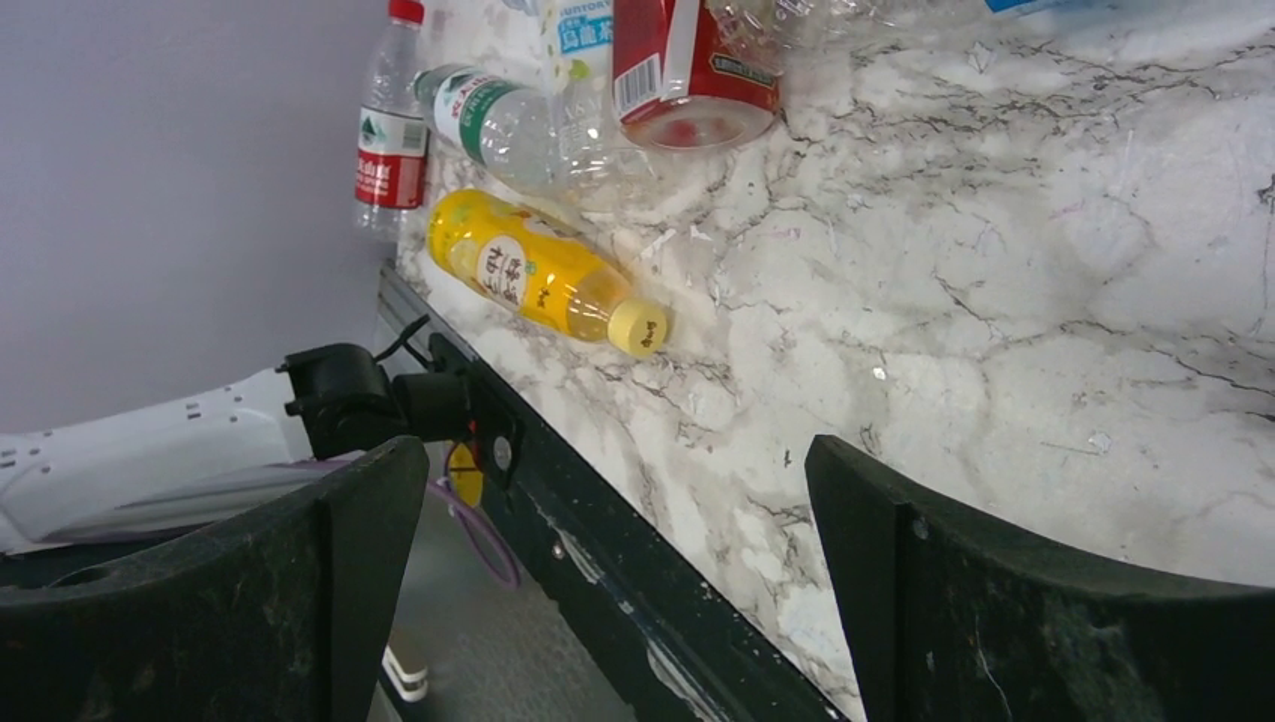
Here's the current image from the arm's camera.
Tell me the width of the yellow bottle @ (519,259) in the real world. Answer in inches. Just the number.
2.4
